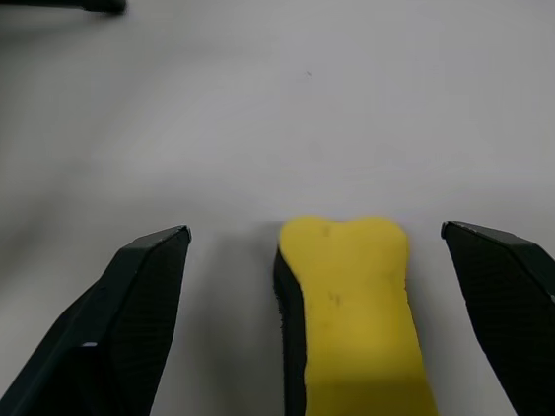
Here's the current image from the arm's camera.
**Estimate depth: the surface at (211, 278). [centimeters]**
I'd estimate 11.0 centimetres.

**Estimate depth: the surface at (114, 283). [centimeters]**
I'd estimate 6.8 centimetres.

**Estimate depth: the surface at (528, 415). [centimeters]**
I'd estimate 6.9 centimetres.

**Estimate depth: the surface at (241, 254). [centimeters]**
I'd estimate 11.5 centimetres.

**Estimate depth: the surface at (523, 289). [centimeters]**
I'd estimate 7.0 centimetres.

